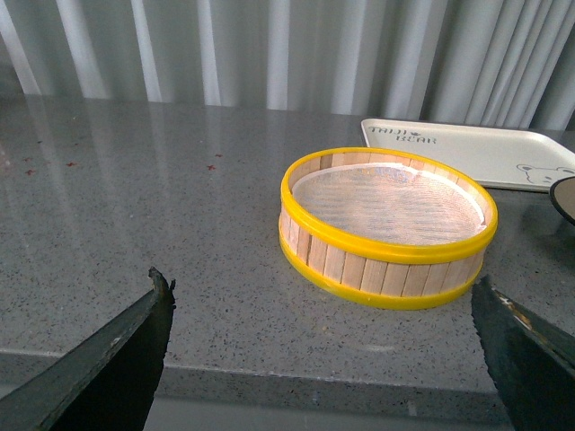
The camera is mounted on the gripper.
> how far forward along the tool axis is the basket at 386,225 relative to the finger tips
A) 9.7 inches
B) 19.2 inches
A) 9.7 inches
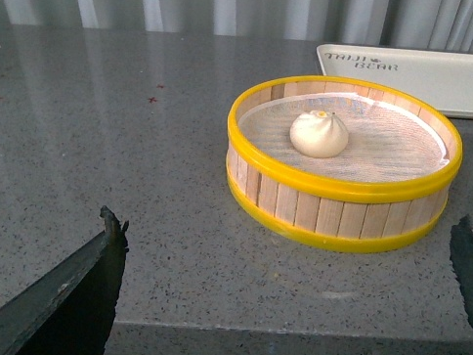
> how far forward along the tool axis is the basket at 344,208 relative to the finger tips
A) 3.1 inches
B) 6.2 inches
B) 6.2 inches
